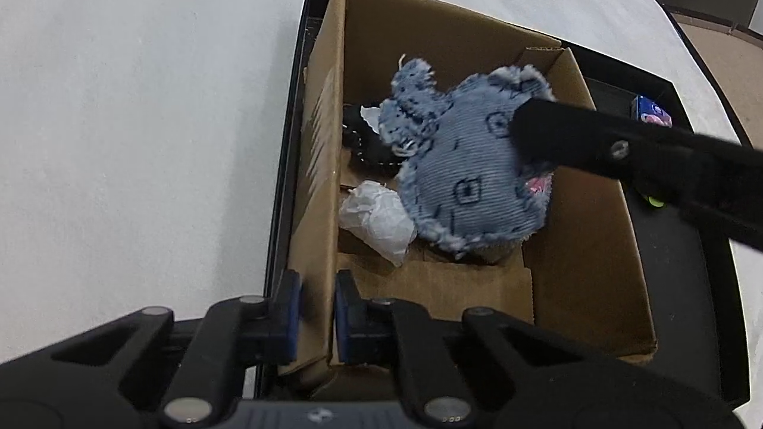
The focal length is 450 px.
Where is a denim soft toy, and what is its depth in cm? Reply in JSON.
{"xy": [466, 193], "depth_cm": 18.8}
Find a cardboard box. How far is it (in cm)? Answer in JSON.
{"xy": [576, 278], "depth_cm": 17.7}
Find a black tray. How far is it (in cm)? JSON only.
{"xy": [688, 265], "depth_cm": 26.2}
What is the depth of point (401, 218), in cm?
20.4
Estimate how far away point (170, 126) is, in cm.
26.2
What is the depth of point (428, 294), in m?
0.213
